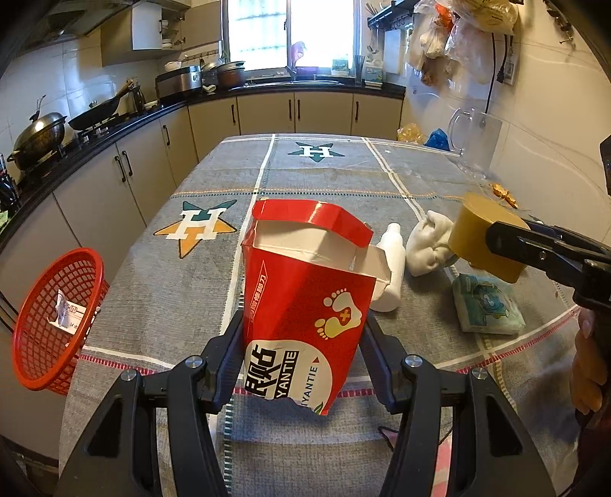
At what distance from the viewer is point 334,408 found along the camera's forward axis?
12.1 centimetres

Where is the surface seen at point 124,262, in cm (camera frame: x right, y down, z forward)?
(-19.4, 1.0, 19.9)

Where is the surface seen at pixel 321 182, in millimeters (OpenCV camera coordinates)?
(25, -101, 324)

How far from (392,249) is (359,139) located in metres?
0.409

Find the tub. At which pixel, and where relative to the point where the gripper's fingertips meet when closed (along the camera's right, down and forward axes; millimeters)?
[484, 237], offset (109, -45, -20)

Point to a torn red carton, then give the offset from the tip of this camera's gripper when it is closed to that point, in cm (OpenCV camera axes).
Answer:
(306, 294), offset (0.1, -2.0, -4.4)

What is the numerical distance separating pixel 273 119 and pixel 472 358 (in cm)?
155.2

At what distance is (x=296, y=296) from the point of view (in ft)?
0.279

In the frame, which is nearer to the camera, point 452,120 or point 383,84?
point 452,120

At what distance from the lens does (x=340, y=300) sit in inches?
3.70

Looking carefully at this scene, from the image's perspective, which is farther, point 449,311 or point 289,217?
point 449,311

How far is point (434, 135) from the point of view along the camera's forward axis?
0.771 meters

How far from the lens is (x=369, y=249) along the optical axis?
4.22 inches

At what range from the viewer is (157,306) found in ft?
0.548

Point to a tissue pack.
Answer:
(487, 304)

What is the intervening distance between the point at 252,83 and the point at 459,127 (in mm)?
1761

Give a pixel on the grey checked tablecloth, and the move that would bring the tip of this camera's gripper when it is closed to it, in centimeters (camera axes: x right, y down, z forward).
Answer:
[325,179], offset (3.1, -14.3, 20.0)

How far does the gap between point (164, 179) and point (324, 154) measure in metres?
1.112

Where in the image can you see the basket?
(54, 321)

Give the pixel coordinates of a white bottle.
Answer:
(391,268)

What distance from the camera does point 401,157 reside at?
1.388 ft

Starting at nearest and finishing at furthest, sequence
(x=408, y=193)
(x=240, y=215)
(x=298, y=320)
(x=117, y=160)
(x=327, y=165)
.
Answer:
(x=298, y=320) → (x=240, y=215) → (x=408, y=193) → (x=327, y=165) → (x=117, y=160)

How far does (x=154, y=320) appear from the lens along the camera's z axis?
156 mm
